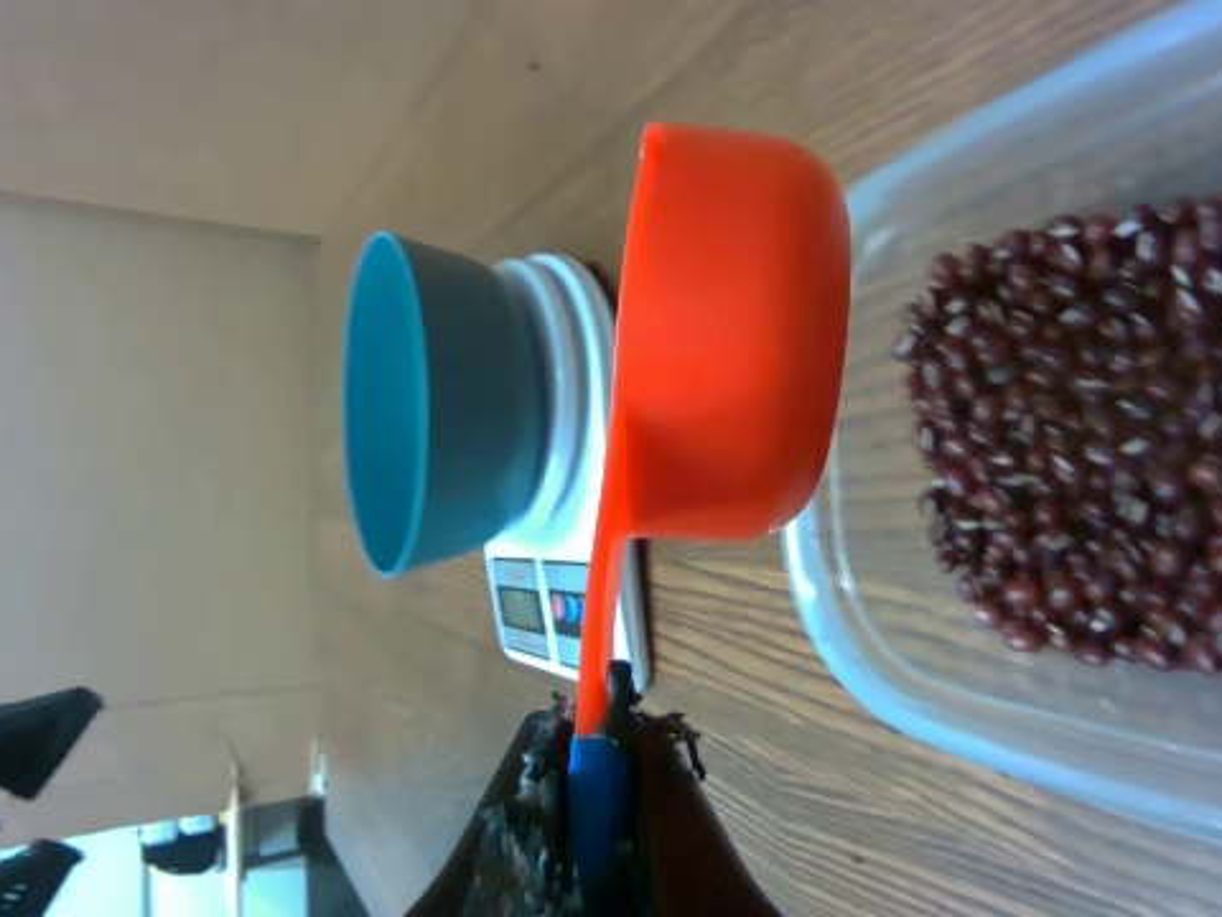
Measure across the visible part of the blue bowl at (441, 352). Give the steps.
True size: about 13.7 cm
Edge pixels: (445, 250), (445, 556)
Size in pixels = 556 - 250 = 306 px
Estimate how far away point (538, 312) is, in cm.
38.6
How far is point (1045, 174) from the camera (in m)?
0.148
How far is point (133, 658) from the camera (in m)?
0.997
